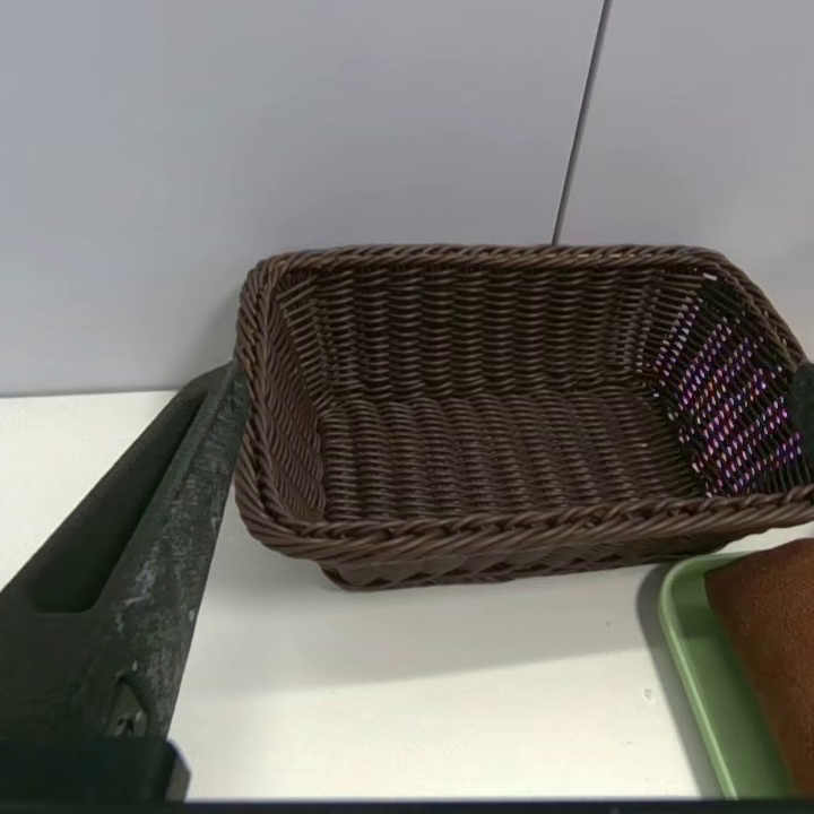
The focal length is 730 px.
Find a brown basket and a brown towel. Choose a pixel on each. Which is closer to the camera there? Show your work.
Brown basket: at (519, 420), depth ~ 47.4 cm
Brown towel: at (785, 597), depth ~ 34.5 cm
Depths: 34.5 < 47.4
Closer: brown towel
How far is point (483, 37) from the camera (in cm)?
35.0
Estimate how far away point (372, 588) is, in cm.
38.4
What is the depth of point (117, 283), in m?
0.416
